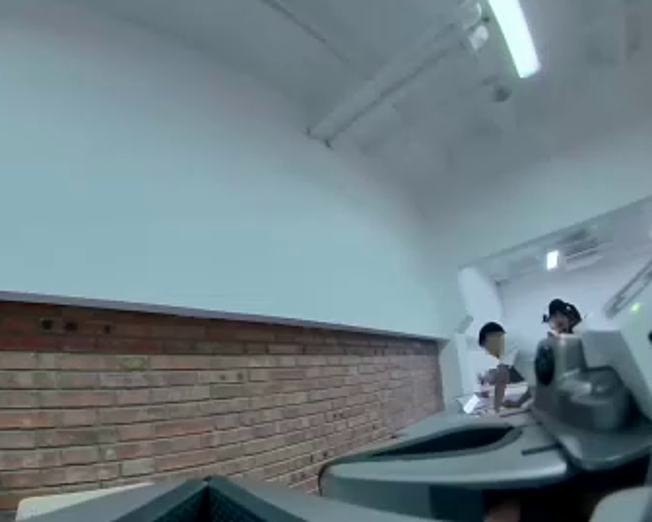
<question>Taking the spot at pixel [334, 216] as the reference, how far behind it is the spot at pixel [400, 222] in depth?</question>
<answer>0.99 m.</answer>
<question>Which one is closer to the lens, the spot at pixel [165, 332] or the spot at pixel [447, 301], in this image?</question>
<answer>The spot at pixel [165, 332].</answer>
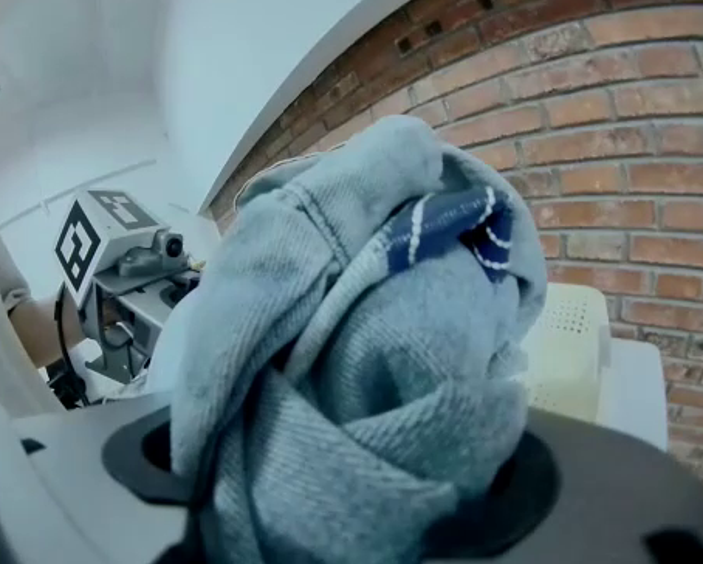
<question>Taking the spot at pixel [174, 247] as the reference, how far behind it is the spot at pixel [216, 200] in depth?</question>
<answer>1.59 m.</answer>
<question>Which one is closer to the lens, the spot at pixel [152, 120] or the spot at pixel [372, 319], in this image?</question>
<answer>The spot at pixel [372, 319].</answer>
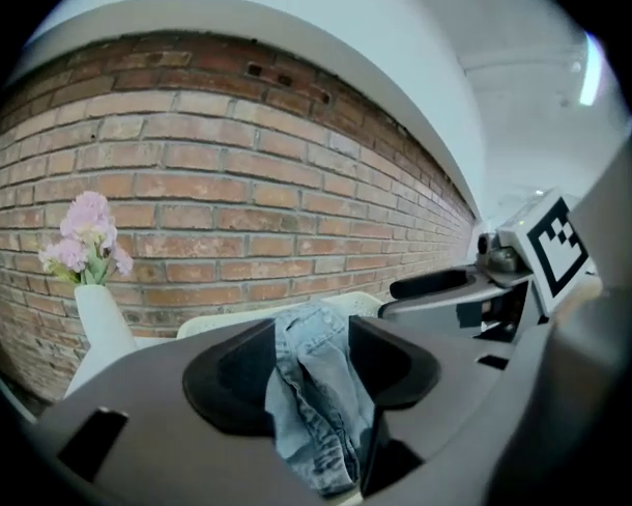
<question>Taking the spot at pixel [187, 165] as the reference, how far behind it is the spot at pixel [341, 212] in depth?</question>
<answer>0.21 m.</answer>
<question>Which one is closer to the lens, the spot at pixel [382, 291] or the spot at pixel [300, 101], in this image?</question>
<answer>The spot at pixel [300, 101].</answer>
